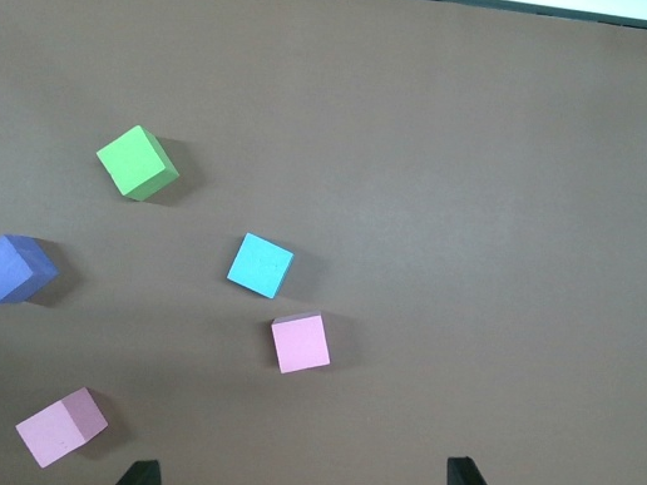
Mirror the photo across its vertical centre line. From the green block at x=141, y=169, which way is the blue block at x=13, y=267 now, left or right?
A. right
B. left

A. right

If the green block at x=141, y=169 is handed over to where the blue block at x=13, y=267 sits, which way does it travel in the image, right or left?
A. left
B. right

A. left

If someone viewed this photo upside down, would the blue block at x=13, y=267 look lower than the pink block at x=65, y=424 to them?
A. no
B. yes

B. yes

